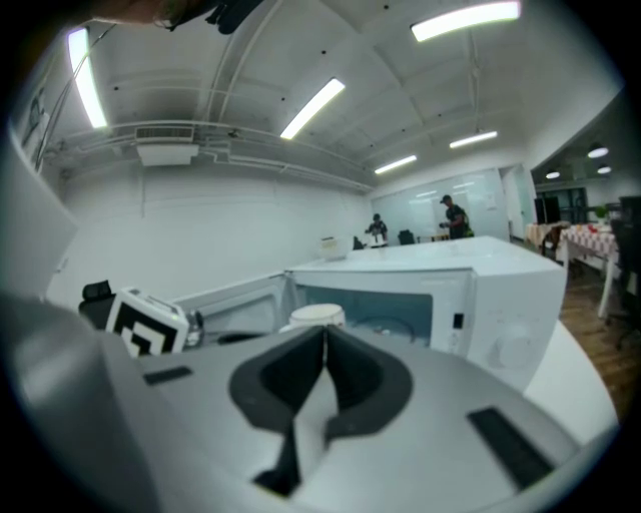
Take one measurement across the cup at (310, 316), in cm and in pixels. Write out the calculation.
Physical span ≈ 7.2 cm
Edge pixels: (289, 319), (344, 312)
Apparent span = sqrt((344 - 289)^2 + (319 - 312)^2) = 55 px
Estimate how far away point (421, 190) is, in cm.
420.8
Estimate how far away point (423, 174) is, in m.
4.074
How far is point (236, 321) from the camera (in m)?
0.259
